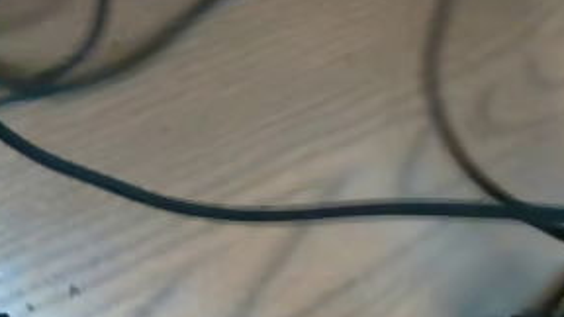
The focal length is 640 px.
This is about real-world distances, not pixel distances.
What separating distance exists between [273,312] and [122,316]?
0.087 metres

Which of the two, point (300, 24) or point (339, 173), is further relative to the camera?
point (339, 173)

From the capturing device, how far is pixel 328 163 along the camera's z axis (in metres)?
0.346

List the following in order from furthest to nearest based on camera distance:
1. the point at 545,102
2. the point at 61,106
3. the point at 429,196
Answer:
1. the point at 545,102
2. the point at 429,196
3. the point at 61,106

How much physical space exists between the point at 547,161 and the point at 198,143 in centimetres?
34.8

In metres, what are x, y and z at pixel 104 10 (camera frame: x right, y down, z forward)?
(-0.071, -0.059, 0.250)

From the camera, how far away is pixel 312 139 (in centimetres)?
33.6

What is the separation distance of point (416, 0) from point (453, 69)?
0.192ft

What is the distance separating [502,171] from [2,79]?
0.365 metres

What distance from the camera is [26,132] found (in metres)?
0.233

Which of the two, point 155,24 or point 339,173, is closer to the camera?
point 155,24

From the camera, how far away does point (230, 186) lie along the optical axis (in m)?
0.301

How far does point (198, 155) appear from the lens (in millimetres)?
287

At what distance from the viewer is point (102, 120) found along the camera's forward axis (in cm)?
25.3

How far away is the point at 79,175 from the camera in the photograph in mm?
248

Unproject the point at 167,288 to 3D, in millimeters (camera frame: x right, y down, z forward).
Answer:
(-51, 57, 281)

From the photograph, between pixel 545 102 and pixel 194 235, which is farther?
pixel 545 102

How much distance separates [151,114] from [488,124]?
0.277m

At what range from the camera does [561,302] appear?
559 millimetres

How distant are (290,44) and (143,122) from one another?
0.093 m

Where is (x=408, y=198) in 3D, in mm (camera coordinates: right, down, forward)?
(78, 24, 397)

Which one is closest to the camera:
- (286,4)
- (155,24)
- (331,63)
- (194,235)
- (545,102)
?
(155,24)

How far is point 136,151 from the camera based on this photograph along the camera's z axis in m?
0.265
